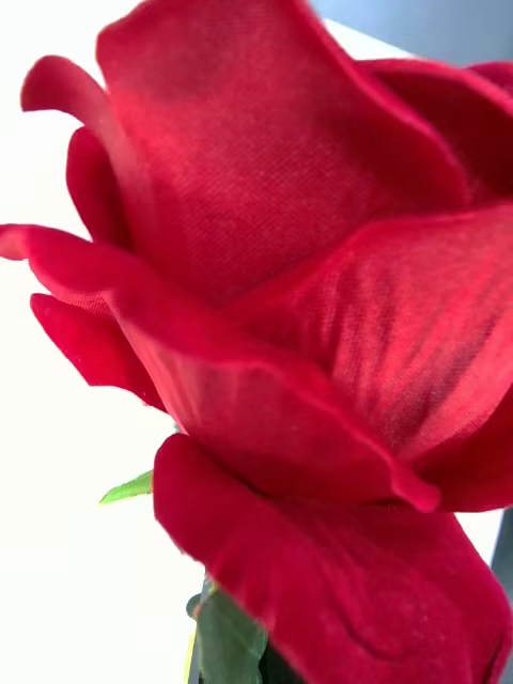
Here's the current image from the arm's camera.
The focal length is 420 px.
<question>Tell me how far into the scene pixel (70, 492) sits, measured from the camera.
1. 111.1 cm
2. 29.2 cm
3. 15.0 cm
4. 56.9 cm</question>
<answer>2</answer>
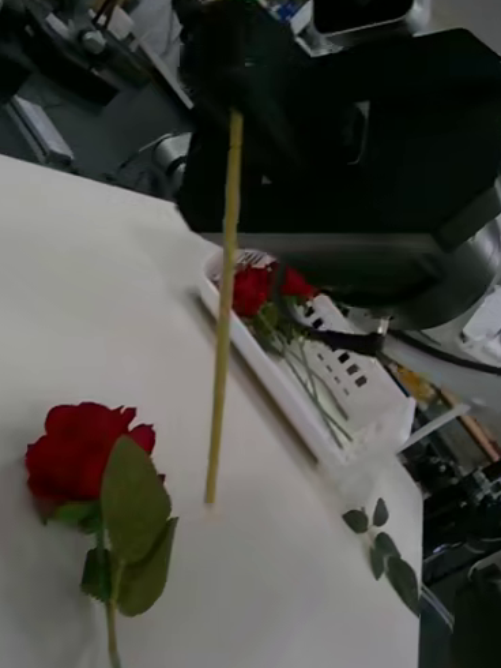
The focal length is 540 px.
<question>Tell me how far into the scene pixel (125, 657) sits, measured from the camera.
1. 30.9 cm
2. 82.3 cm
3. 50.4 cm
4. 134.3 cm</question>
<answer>1</answer>
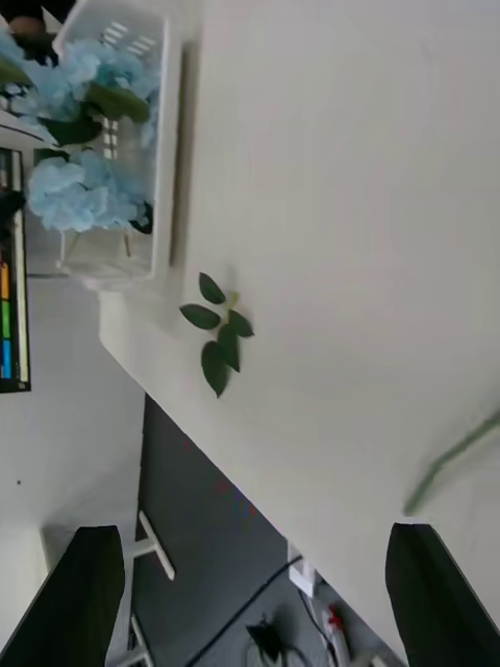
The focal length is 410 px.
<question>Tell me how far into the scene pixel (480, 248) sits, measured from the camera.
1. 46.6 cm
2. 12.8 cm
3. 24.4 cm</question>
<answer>3</answer>
